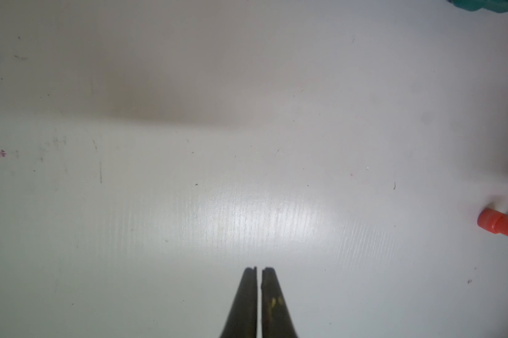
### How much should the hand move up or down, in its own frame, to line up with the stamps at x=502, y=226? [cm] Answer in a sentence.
The TCP, moving up or down in the tool frame to center on the stamps at x=502, y=226, needs to go 9.5 centimetres down.

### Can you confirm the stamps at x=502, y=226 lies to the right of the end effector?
Yes.

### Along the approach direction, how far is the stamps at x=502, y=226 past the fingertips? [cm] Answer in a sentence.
The remaining forward travel before the fingers are even with the stamps at x=502, y=226 is 13.3 centimetres.

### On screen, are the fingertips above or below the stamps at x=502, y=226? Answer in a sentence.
In the image, the fingertips are below the stamps at x=502, y=226.

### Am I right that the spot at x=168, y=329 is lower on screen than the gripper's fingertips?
Yes.

